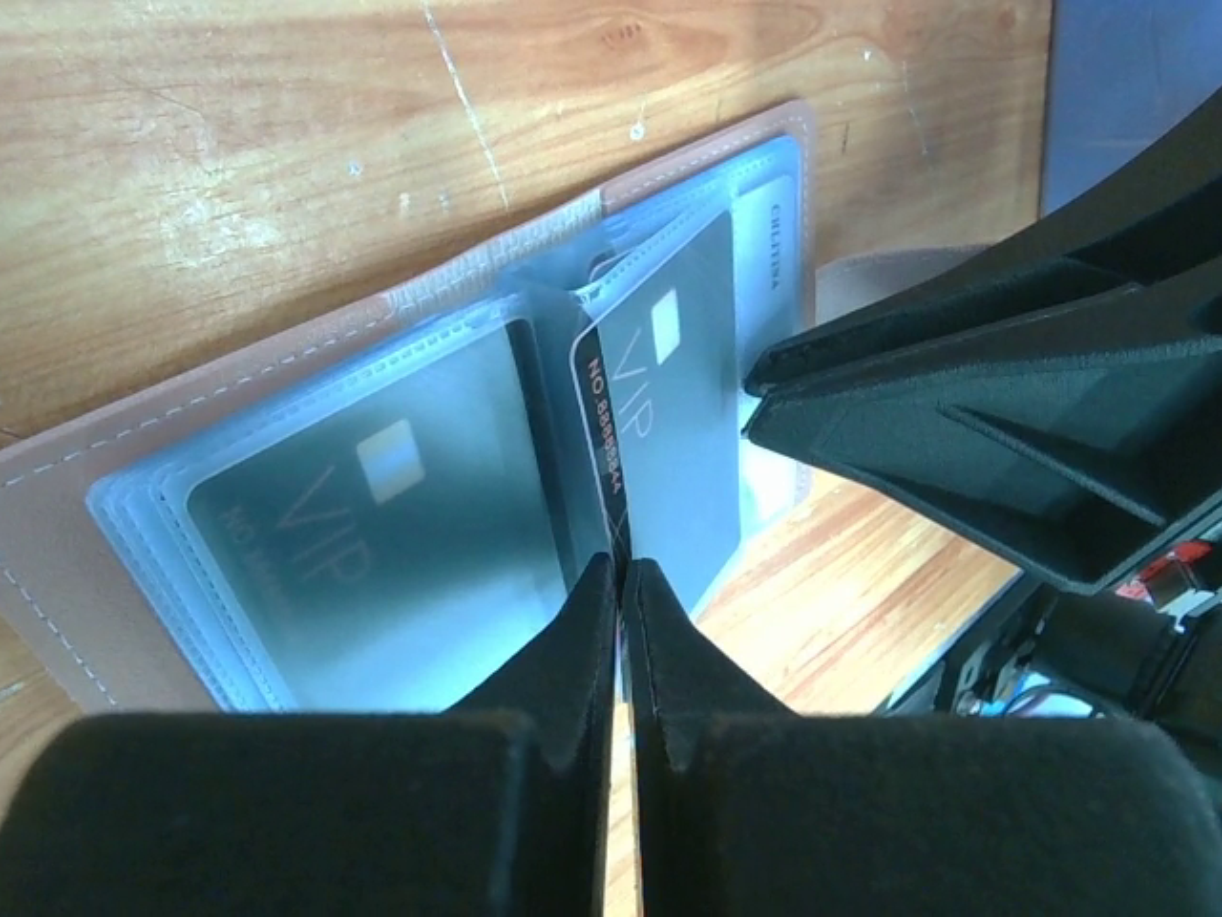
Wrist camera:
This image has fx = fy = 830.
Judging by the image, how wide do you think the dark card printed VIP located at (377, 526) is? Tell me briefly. Around 5 centimeters, I'd say.
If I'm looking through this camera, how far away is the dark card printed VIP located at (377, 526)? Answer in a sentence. It's 12 centimeters away.
